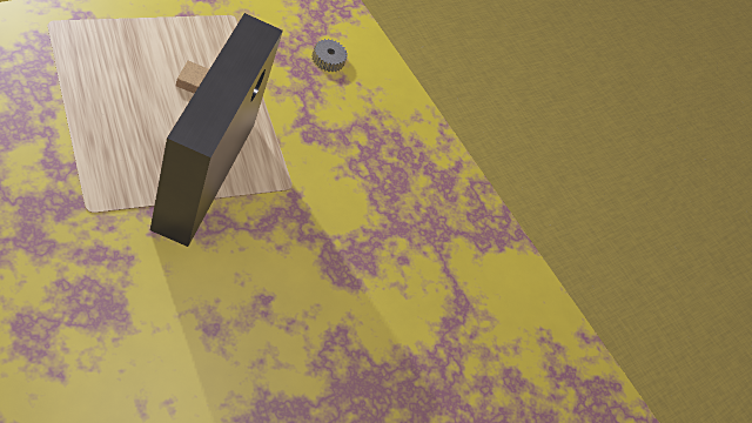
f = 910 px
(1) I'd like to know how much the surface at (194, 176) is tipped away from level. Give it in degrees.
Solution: 90°
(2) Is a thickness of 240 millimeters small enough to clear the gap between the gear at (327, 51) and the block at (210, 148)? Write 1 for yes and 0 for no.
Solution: 0
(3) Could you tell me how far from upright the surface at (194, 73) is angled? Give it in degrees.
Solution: 90°
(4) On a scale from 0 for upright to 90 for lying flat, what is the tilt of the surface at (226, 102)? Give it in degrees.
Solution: 90°
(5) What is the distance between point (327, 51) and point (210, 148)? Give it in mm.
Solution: 377 millimeters
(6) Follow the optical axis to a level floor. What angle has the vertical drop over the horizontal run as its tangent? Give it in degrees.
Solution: 52°
